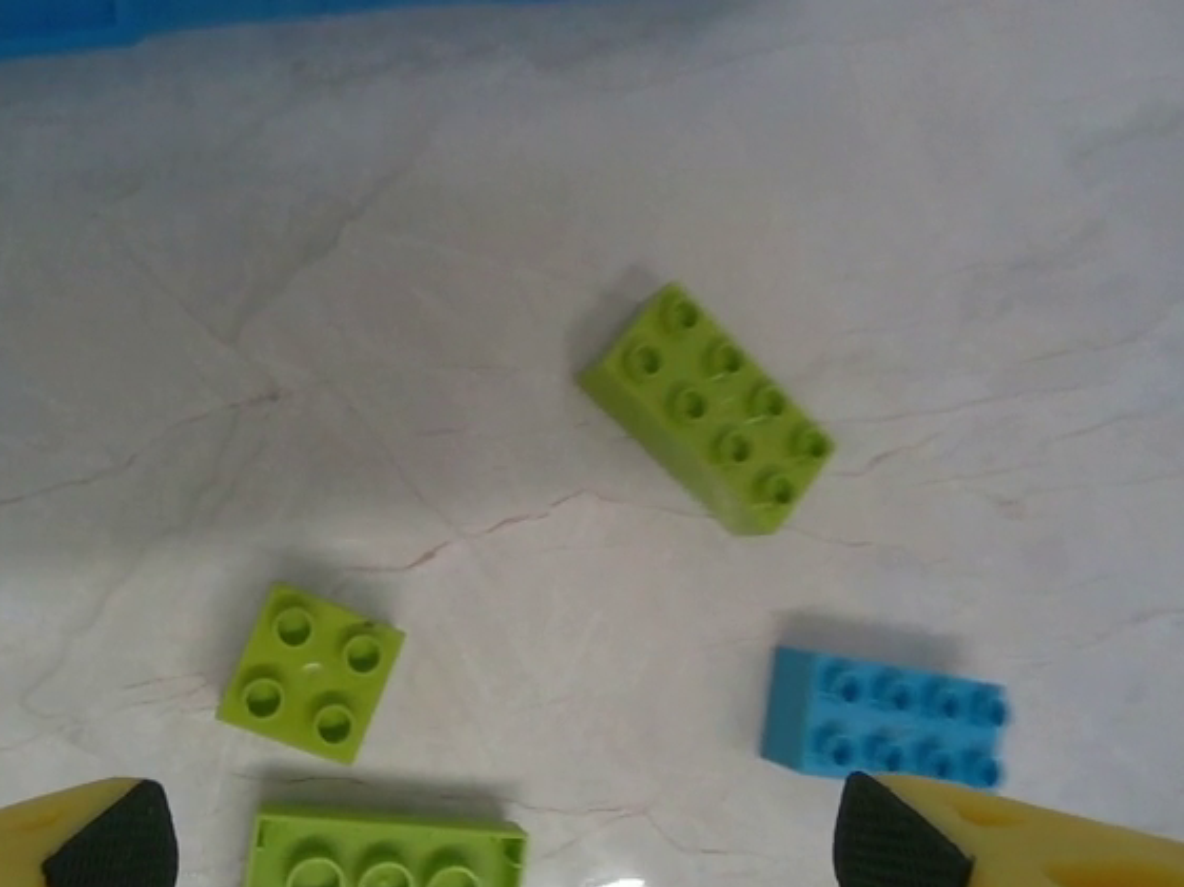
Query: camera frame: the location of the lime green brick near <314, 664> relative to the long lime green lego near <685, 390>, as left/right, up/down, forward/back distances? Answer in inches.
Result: left: 3.4, then down: 2.5, then back: 1.0
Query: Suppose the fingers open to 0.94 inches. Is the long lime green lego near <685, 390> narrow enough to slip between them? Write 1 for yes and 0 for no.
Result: 0
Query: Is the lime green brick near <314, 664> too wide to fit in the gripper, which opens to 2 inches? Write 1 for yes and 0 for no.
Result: 0
